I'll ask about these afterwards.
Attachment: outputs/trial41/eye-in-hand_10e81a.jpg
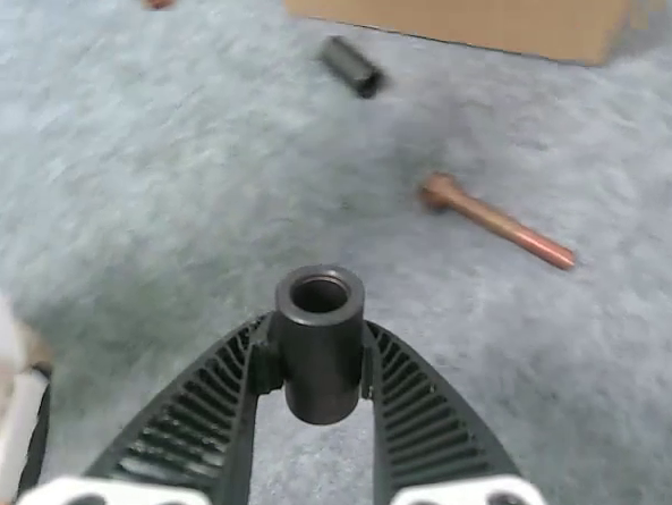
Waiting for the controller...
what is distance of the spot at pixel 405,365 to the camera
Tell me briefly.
It's 10.9 cm away.
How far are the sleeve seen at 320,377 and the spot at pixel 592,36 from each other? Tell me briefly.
It comes to 23.5 cm.
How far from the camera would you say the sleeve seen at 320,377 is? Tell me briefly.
11.6 cm or so.
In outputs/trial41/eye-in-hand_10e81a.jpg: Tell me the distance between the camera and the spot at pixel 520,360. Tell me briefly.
Its depth is about 22.0 cm.
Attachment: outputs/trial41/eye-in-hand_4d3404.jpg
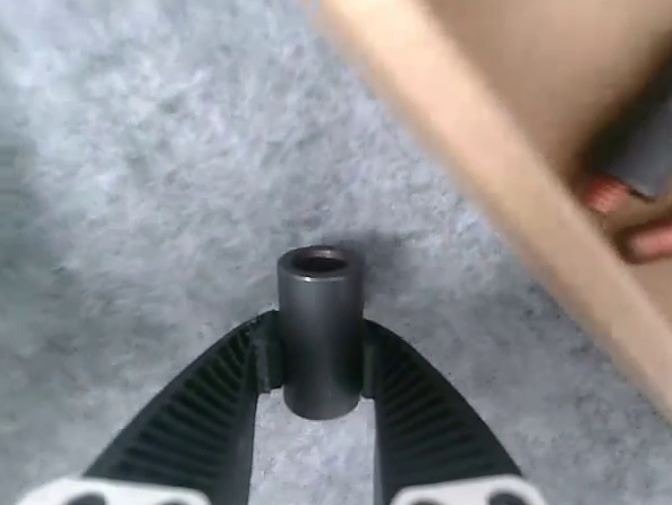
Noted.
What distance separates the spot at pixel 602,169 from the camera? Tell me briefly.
10.6 cm.
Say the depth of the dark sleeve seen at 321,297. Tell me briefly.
About 10.4 cm from the camera.
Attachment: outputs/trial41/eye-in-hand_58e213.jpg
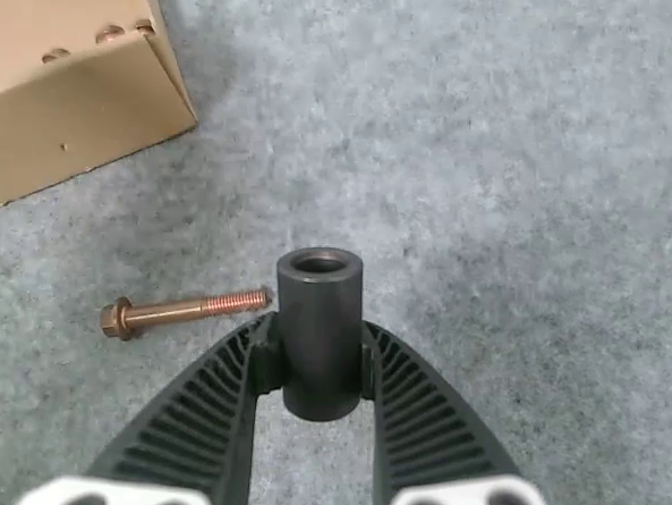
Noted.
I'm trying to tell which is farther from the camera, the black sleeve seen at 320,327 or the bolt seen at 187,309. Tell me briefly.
Farther: the bolt
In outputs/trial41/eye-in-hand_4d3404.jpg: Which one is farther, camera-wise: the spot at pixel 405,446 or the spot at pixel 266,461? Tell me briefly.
It's the spot at pixel 266,461.
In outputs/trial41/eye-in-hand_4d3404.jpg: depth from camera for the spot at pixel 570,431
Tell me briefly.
Its depth is about 14.8 cm.
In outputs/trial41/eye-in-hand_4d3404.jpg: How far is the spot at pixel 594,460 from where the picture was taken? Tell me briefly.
The camera is 15.2 cm from the spot at pixel 594,460.
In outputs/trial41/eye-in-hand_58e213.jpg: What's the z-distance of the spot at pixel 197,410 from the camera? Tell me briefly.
It's about 9.6 cm away.
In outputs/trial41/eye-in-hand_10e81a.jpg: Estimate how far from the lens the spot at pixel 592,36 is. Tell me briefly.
I'd estimate 25.4 cm.
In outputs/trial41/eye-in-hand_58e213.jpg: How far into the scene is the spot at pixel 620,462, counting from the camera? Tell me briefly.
It's roughly 20.0 cm from the lens.
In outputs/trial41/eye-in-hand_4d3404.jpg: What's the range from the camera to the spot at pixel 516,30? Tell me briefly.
The spot at pixel 516,30 sits about 10.6 cm away.
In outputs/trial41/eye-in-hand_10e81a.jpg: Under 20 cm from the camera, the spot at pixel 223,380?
yes
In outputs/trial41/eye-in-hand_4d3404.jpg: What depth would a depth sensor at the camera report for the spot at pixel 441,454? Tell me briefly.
8.5 cm, roughly.
